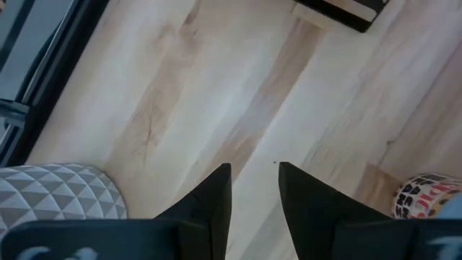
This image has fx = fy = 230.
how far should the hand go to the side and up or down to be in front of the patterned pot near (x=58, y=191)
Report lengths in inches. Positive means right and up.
(-6.1, -2.2)
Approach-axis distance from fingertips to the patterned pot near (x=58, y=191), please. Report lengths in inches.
2.6
